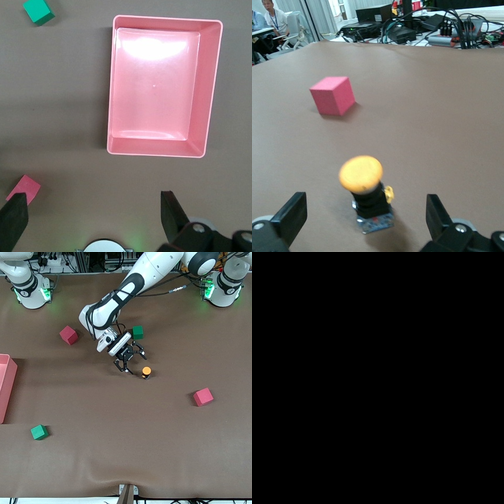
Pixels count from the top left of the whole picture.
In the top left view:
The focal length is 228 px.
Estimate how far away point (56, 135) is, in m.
0.648
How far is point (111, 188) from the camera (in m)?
0.681
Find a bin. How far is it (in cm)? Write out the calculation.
Pixel: (211, 88)
Edge pixels: (110, 84), (214, 89)
Apparent size = sqrt((214 - 110)^2 + (89 - 84)^2) = 104 px
Actual size ≈ 25.8 cm
Distance = focal length * actual size / apparent size = 228 * 25.8 / 104 = 56.6 cm
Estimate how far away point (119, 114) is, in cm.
63.6
